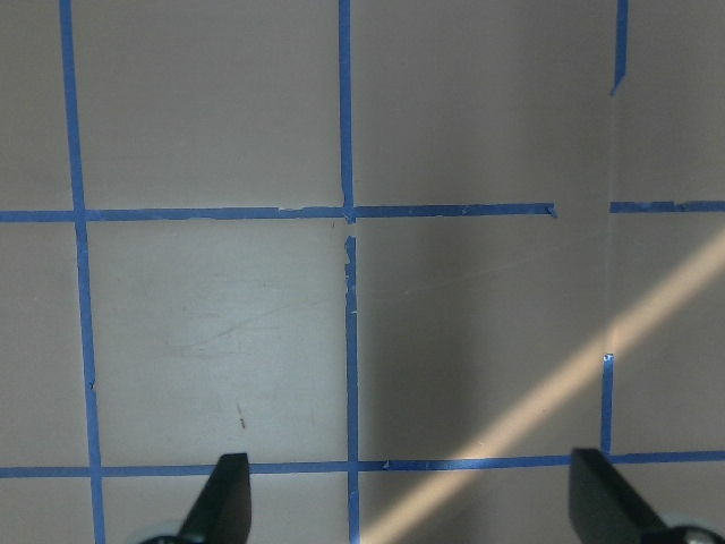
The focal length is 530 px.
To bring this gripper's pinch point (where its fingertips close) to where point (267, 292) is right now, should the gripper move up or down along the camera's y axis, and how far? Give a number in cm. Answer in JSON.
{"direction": "up", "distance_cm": 4.0}

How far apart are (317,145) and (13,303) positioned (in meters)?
0.310

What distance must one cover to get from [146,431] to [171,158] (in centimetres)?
25.2

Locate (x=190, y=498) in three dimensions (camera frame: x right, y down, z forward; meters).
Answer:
(-0.165, 0.212, 0.496)

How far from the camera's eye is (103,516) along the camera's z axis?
496 mm

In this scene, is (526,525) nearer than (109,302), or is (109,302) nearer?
(109,302)

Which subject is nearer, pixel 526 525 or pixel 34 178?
pixel 34 178

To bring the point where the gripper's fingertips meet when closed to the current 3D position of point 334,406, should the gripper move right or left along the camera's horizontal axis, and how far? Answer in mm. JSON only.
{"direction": "left", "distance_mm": 41}

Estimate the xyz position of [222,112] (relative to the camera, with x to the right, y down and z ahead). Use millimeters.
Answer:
(-125, -141, 461)

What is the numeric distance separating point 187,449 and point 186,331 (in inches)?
4.42

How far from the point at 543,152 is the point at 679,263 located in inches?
6.46

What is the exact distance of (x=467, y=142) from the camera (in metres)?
0.468

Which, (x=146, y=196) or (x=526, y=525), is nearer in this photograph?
(x=146, y=196)

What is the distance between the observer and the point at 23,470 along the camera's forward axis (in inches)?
19.27

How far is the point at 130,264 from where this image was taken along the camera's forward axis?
0.472m

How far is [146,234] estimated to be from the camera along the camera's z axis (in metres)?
0.470

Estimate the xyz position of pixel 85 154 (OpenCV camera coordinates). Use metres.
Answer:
(-0.246, -0.105, 0.461)

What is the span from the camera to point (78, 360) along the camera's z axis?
480mm

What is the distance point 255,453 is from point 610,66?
18.79 inches

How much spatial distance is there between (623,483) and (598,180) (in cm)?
40.4

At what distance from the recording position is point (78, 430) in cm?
48.7

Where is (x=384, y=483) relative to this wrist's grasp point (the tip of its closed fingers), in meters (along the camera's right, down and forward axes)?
(0.006, 0.141, 0.339)

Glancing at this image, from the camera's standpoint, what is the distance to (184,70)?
456mm

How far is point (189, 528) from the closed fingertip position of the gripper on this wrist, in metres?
0.070

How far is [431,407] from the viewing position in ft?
1.617
